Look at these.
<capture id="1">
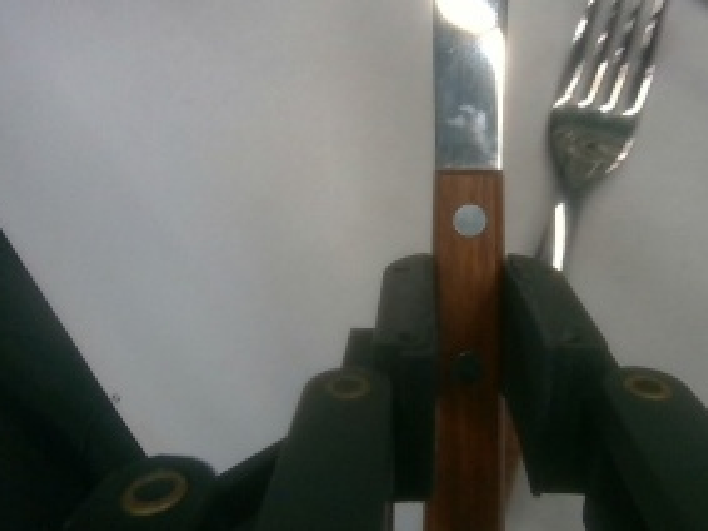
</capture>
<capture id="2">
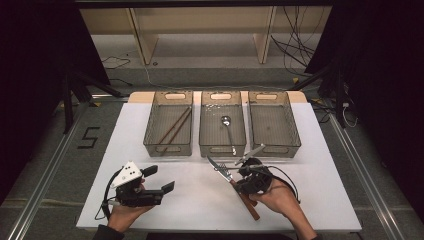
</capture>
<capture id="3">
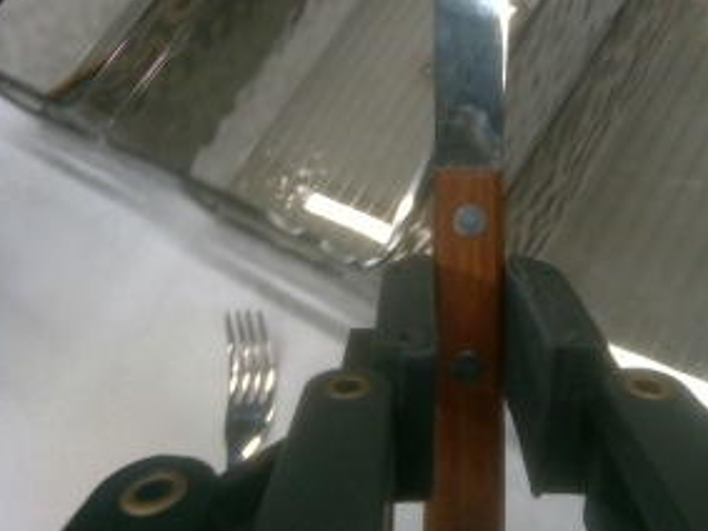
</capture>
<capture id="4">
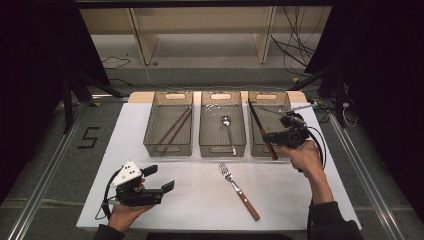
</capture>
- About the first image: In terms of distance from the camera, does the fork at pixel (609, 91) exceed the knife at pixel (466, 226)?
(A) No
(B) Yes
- (B)
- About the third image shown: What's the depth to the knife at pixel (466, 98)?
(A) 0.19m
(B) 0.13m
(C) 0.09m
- (C)
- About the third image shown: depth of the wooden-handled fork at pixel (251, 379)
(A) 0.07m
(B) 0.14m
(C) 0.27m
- (C)
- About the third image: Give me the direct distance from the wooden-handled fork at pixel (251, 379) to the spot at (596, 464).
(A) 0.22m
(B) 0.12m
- (A)
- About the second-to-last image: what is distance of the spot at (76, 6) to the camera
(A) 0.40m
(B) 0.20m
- (A)
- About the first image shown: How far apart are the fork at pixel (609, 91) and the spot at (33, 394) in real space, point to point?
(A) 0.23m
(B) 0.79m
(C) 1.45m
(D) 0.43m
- (A)
